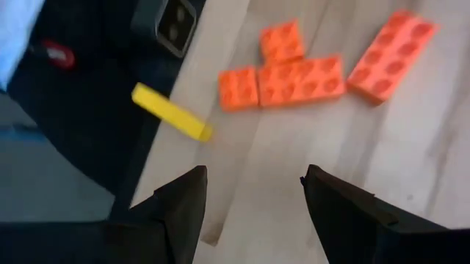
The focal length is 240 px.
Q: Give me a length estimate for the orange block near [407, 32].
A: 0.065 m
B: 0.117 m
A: A
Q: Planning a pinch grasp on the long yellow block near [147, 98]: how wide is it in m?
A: 0.016 m.
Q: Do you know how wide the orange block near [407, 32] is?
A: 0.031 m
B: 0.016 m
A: A
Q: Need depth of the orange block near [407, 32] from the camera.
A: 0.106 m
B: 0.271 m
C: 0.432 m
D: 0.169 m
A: D
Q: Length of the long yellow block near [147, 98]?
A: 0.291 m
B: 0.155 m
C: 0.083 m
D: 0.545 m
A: C
